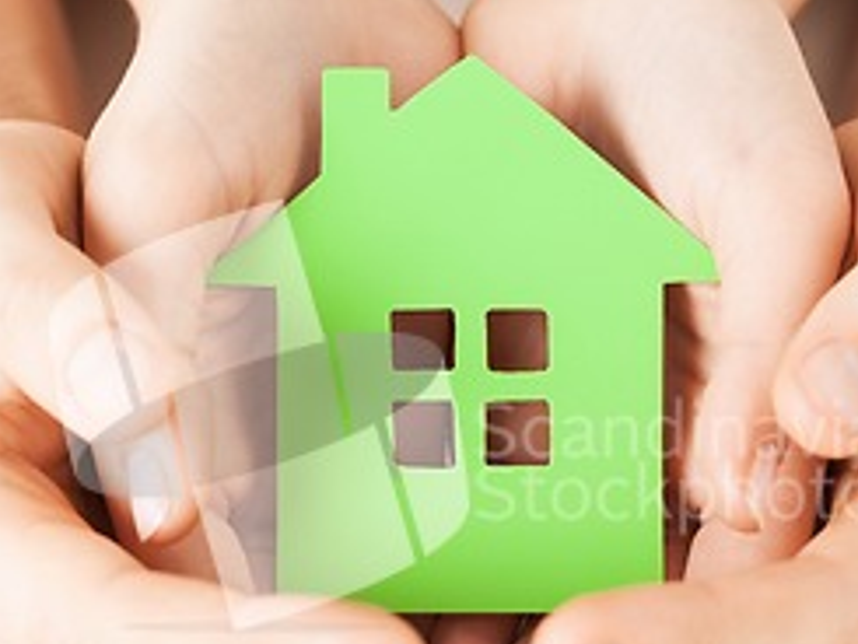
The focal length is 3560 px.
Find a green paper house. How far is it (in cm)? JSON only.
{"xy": [467, 355], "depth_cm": 67.5}
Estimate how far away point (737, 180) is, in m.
0.69
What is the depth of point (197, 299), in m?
0.67
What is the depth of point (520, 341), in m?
0.73
